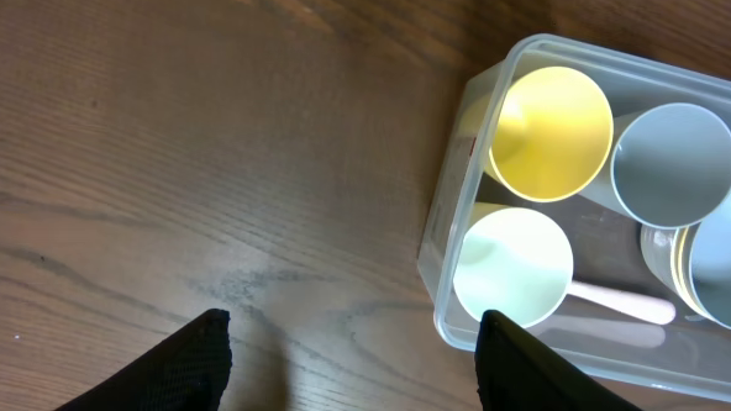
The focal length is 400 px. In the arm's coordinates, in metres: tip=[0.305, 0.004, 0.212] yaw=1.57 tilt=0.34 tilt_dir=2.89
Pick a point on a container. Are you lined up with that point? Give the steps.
Container: at (685, 363)
Where the gripper would land: (321, 196)
Offset right in the picture ≈ 0.274 m
Offset up in the picture ≈ -0.121 m
Picture right, in the arm's axes = (cos(yaw), sin(yaw)) = (cos(1.57), sin(1.57)) = (0.001, 1.000)
Picture up, in the arm's axes = (-sin(yaw), cos(yaw)) = (-1.000, 0.001)
Move = offset right · picture right + offset up · picture up = 0.274 · (0.001, 1.000) + (-0.121) · (-1.000, 0.001) = (0.121, 0.274) m
New position = tip + move = (0.305, 0.004) + (0.121, 0.274) = (0.426, 0.278) m
Length of the move = √(0.121² + 0.274²) = 0.300 m
Lined up (within 0.02 m)? 0.300 ≥ 0.02, so no
